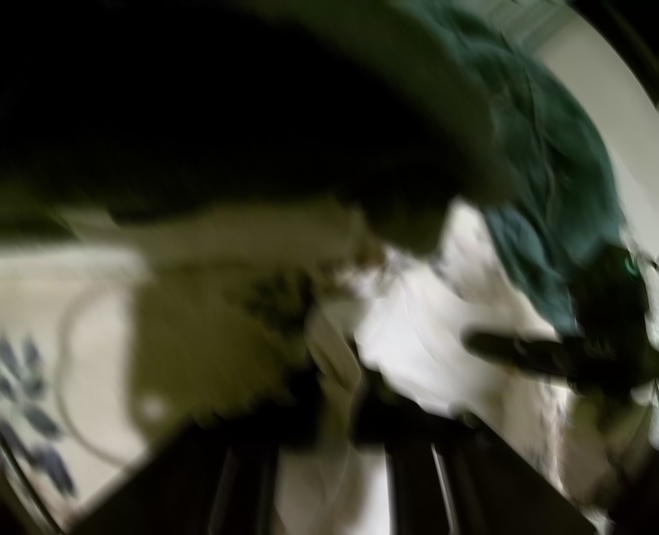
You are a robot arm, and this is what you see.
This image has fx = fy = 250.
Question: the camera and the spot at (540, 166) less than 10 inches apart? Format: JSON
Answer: {"answer": false}

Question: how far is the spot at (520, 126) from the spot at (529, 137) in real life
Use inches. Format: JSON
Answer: {"answer_in": 1.2}

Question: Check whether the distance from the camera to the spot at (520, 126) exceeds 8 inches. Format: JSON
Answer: {"answer": true}

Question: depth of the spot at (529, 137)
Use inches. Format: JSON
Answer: {"answer_in": 13.4}

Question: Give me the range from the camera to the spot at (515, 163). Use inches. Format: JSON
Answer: {"answer_in": 13.7}

